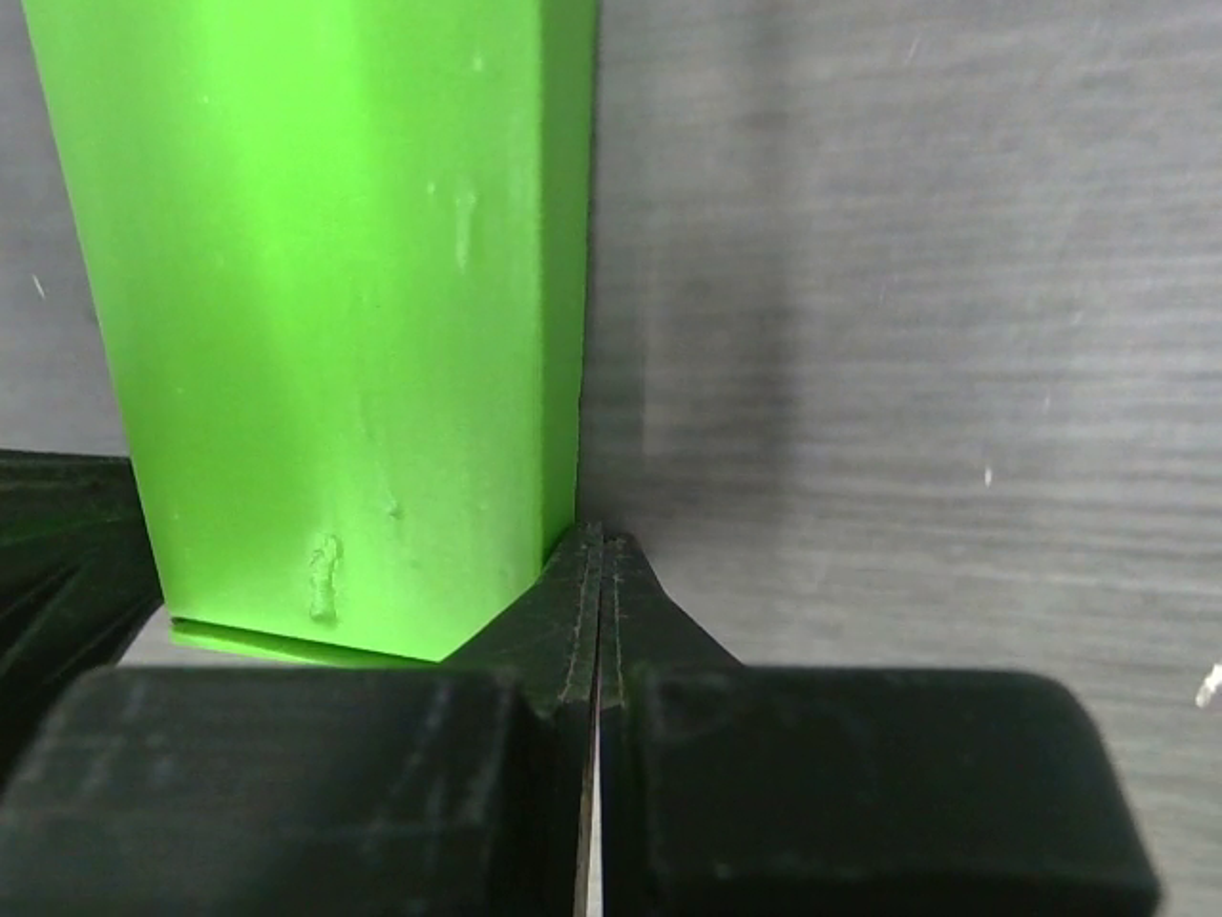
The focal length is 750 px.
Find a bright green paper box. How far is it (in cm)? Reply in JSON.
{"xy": [329, 195], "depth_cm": 11.3}
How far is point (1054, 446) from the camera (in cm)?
12.1
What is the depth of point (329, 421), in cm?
12.7
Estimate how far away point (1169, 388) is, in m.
0.11
